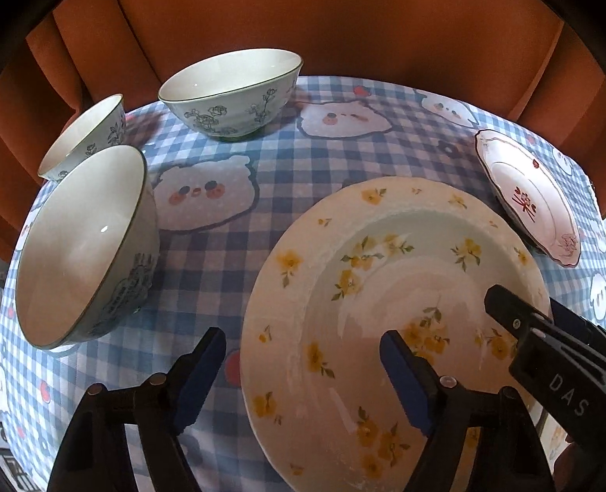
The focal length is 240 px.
Along the camera's viewing axis, the point at (x=472, y=367) is 4.3 in out.
The blue checked tablecloth @ (x=283, y=166) sits 7.6 in from the camera.
Of the two, the point at (x=203, y=89) and the point at (x=386, y=343), the one nearest the camera is the point at (x=386, y=343).
The scene depth at the point at (x=350, y=126) is 8.8 in.
In camera coordinates, the point at (x=194, y=332) has a depth of 5.1 in.
The point at (x=427, y=218) has a depth from the camera of 5.4 in.
The picture puts the point at (x=233, y=290) at a depth of 5.7 in.
